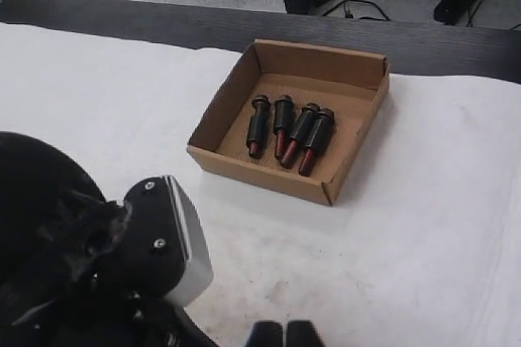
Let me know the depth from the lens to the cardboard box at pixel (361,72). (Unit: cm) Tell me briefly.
It's roughly 50.0 centimeters from the lens.
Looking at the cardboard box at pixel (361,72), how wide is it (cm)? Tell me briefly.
16.4 centimeters, roughly.
